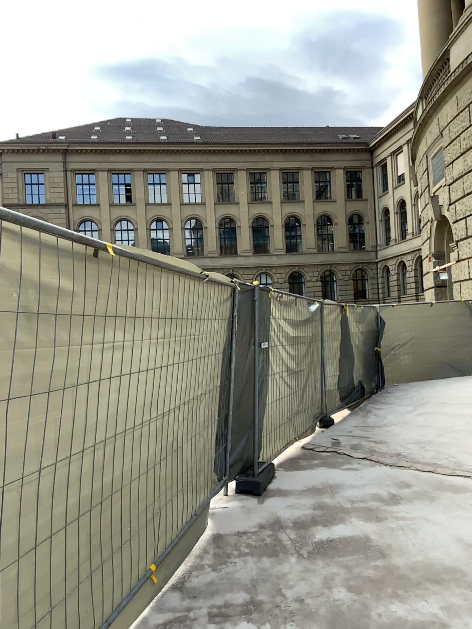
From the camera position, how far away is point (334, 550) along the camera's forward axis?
3574mm

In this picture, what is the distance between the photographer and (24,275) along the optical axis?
1.92 meters

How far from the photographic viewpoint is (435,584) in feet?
10.1

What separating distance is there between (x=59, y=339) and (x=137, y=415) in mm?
898

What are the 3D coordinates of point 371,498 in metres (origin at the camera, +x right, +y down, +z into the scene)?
(1.18, 1.64, 4.62)

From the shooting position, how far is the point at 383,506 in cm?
443

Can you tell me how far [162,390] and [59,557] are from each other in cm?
123

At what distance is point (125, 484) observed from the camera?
108 inches

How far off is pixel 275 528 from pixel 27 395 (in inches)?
105

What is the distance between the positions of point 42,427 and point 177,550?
1.94 m

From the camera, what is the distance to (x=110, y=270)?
8.15ft

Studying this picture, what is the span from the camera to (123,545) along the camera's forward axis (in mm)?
2748

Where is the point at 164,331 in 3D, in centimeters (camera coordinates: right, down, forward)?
(-44, 12, 321)

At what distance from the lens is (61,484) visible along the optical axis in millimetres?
2145

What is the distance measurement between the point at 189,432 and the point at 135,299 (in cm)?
146

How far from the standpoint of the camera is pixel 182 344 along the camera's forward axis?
140 inches

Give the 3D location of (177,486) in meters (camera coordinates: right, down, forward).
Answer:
(-0.41, 1.19, 3.58)
